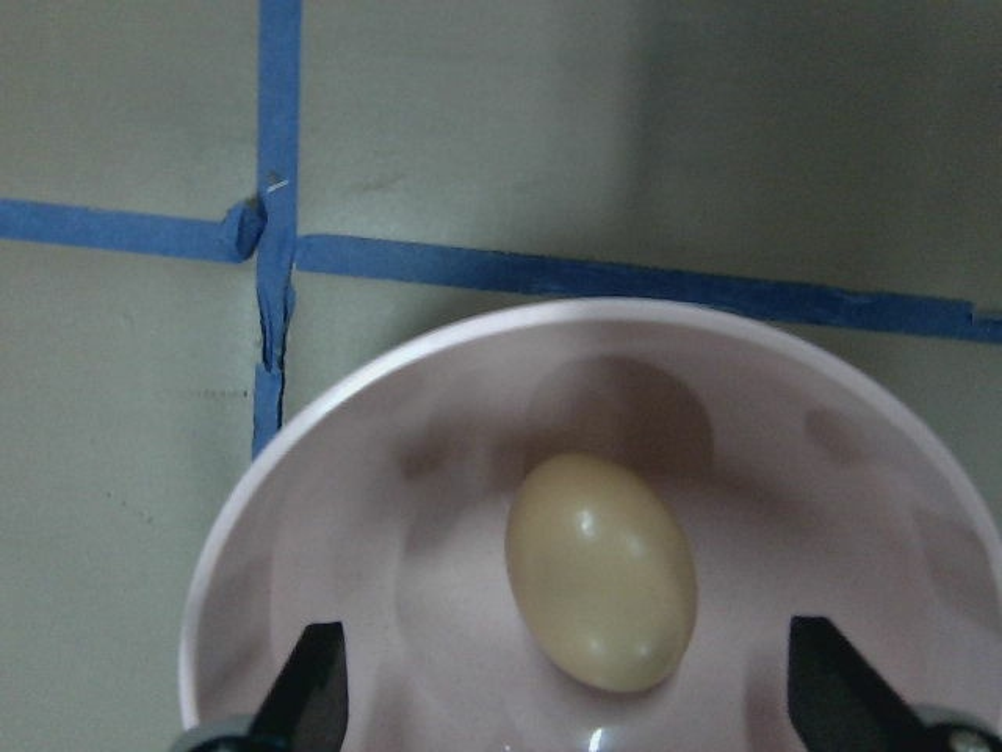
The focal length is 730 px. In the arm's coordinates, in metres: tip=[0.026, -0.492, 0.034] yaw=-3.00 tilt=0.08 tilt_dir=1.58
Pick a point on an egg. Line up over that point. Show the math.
Egg: at (597, 549)
Where the gripper would land: (560, 633)
Error right in the picture ~ 0.009 m
Error up in the picture ~ 0.020 m
Picture right, in the arm's axes = (cos(yaw), sin(yaw)) = (cos(-3.00), sin(-3.00)) = (-0.990, -0.141)
Picture up, in the arm's axes = (-sin(yaw), cos(yaw)) = (0.141, -0.990)
Move = error right * picture right + error up * picture up = 0.009 * (-0.990, -0.141) + 0.020 * (0.141, -0.990) = (-0.006, -0.021) m
Goal = tip + move = (0.026, -0.492) + (-0.006, -0.021) = (0.020, -0.513) m
Length of the move = sqrt((-0.006)**2 + (-0.021)**2) = 0.022 m
Lined up already (within 0.02 m)? 0.022 >= 0.02, so no
